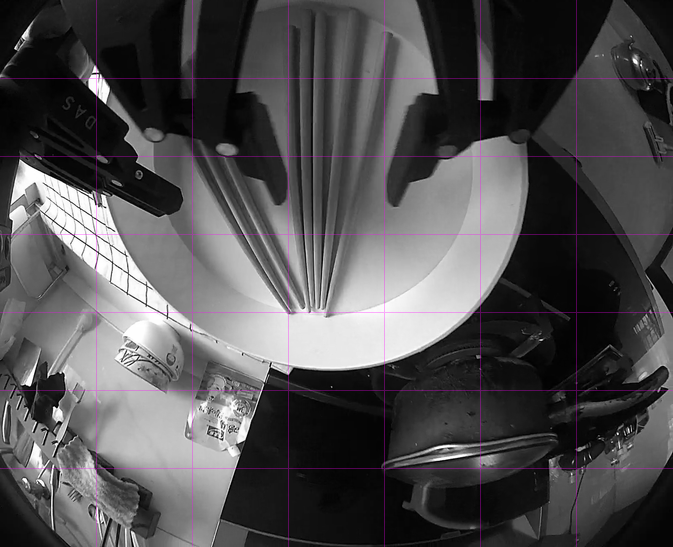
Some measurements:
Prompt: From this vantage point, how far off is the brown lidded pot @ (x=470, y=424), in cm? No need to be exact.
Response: 16

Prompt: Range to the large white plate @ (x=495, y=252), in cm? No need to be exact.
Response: 12

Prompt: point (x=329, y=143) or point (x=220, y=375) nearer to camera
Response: point (x=329, y=143)

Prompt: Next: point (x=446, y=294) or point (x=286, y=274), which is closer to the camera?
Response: point (x=446, y=294)

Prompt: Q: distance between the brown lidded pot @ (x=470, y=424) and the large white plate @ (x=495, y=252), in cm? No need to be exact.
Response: 14

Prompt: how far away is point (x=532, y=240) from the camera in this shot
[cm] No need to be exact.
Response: 19

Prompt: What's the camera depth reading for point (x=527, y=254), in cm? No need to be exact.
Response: 20

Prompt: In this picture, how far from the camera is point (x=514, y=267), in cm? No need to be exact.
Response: 21

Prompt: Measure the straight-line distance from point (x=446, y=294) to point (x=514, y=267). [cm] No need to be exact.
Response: 11

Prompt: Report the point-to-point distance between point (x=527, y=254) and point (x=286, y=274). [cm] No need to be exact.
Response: 23

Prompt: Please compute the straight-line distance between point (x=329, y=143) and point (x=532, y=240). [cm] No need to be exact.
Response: 20

